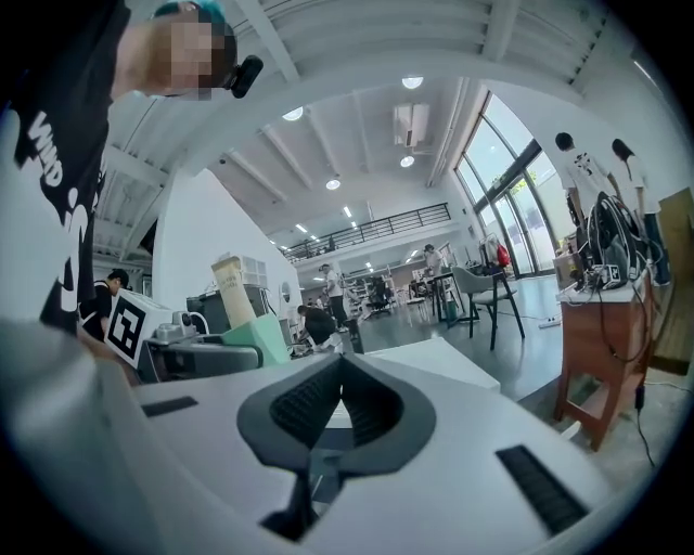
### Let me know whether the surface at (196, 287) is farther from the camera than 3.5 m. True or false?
False

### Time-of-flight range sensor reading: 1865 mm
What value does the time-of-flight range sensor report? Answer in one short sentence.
The time-of-flight range sensor reports 1865 mm.

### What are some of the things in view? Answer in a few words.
Gripper, people, chair, wooden stand, cables, windows, ceiling lights.

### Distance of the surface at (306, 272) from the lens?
Roughly 6.70 m.

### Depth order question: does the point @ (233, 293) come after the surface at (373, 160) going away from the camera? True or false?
False

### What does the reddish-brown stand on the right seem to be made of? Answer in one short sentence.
It seems to be made of wood.

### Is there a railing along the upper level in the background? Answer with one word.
Yes

